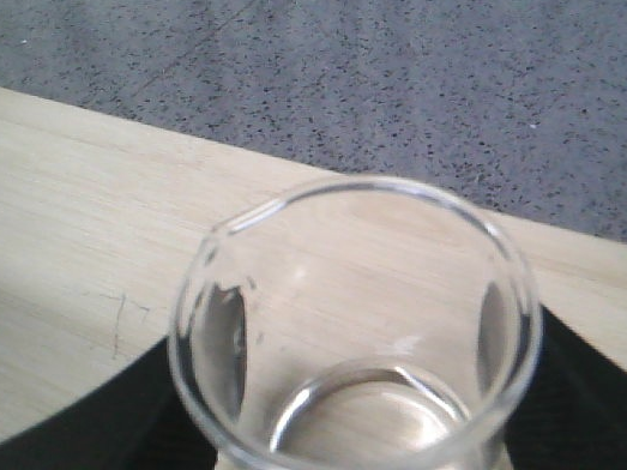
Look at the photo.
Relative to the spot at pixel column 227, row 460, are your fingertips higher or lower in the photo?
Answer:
Higher.
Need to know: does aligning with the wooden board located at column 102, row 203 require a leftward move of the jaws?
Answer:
Yes.
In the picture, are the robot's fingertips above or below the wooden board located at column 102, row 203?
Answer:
Below.
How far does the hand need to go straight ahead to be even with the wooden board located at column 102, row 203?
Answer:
3in.
